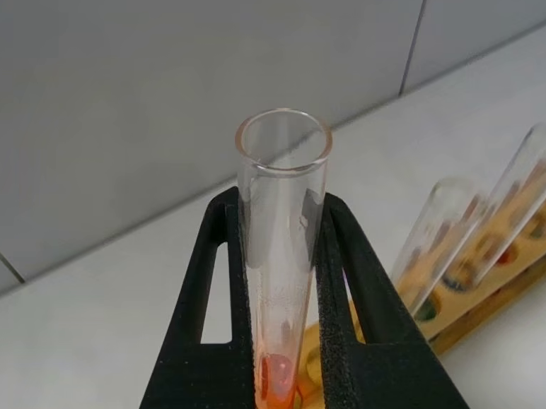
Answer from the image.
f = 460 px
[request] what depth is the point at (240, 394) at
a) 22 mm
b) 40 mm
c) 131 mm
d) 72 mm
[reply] d
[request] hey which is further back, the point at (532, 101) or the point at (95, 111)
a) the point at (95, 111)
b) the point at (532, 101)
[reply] b
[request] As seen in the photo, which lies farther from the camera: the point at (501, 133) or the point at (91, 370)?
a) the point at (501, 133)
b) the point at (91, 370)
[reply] a
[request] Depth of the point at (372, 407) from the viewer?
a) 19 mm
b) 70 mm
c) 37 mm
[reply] b
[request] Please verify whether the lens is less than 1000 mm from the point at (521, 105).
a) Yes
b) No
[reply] a
